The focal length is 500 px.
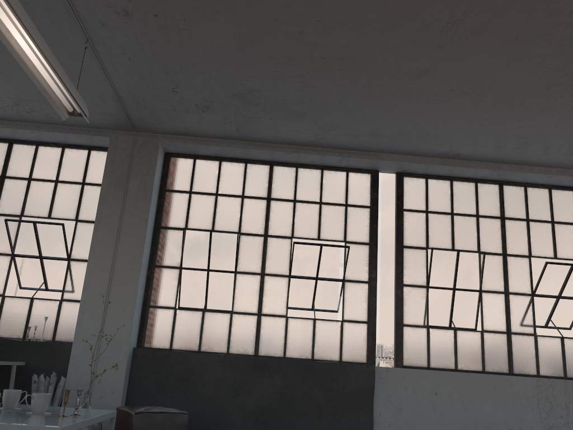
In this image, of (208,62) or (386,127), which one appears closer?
(208,62)

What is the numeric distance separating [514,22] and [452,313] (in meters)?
3.26

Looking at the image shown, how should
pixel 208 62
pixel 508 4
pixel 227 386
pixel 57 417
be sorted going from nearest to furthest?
pixel 57 417 < pixel 508 4 < pixel 208 62 < pixel 227 386

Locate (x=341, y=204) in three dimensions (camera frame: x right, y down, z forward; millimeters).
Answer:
(651, -285, 5855)

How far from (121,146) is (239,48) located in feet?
7.20

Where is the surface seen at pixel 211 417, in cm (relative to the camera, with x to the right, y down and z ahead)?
(-75, 190, 500)

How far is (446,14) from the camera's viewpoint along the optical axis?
11.4 ft

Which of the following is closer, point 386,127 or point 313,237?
point 386,127

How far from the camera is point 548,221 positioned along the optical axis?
5943 millimetres

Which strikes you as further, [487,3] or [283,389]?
[283,389]

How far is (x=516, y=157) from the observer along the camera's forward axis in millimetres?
5601

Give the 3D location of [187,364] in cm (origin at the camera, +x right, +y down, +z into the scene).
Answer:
(-103, 140, 513)

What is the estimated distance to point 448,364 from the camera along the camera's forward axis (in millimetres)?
5438

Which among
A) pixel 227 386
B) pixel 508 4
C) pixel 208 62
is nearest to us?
pixel 508 4

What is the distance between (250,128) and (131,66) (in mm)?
1427

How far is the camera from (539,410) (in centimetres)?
522

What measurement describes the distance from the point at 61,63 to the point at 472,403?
5.21 meters

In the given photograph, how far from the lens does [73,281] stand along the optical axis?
5.45 m

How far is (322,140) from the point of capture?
18.1 ft

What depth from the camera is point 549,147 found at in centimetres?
531

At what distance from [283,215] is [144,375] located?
7.52 ft

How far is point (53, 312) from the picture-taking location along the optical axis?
17.6ft

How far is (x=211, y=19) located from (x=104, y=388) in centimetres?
356
